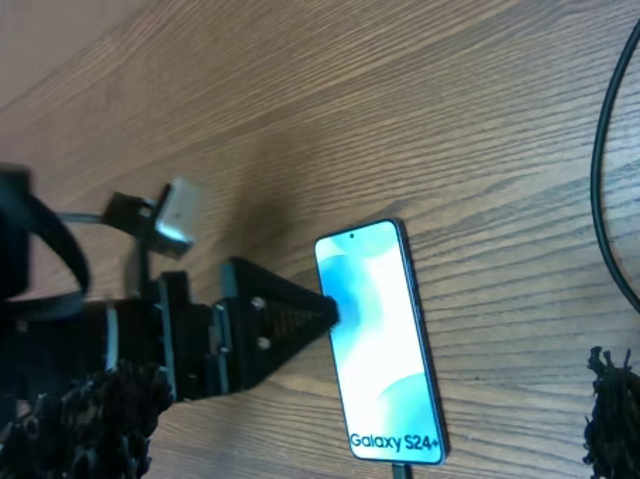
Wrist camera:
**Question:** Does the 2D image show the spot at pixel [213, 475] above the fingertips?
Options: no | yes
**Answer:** no

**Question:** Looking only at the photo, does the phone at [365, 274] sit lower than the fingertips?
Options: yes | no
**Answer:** no

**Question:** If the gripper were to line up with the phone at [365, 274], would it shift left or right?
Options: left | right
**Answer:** left

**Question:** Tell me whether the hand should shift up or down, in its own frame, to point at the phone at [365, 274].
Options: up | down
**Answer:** down

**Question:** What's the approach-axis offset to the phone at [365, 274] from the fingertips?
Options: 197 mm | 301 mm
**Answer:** 197 mm

